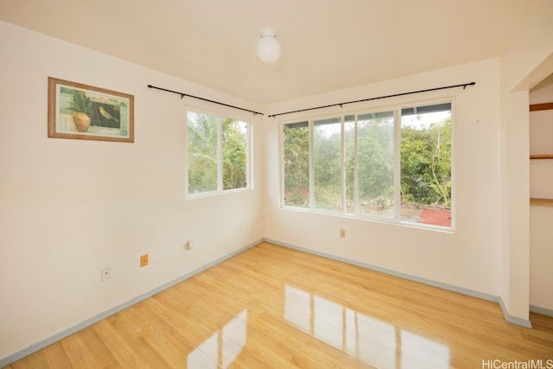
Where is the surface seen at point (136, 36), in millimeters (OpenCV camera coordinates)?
(-1135, -1194, 1846)

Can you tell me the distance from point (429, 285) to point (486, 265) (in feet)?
1.90

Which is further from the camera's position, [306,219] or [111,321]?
[306,219]

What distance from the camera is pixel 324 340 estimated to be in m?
1.84

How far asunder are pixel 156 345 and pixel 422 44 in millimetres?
3337

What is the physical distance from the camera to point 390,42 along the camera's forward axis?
1962mm

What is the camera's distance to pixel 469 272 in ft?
7.91

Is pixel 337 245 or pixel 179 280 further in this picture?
pixel 337 245

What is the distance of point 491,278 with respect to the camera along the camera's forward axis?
7.59ft

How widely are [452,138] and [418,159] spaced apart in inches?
14.9

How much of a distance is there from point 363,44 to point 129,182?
2559 millimetres

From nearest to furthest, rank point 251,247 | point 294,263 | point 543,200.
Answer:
point 543,200 < point 294,263 < point 251,247

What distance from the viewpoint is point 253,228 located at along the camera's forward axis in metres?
3.94

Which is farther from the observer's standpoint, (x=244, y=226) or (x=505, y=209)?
(x=244, y=226)

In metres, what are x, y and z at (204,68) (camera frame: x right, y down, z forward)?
(-0.78, -1.24, 2.46)

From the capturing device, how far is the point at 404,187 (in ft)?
9.28

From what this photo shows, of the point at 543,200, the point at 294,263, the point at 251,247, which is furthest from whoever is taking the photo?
the point at 251,247

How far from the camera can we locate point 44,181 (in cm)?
180

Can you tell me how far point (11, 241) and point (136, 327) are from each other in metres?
1.14

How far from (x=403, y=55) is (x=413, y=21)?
0.56m

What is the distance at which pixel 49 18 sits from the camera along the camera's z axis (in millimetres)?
1597

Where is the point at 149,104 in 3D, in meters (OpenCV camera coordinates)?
(-1.36, -0.85, 2.45)

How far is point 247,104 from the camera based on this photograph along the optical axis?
146 inches
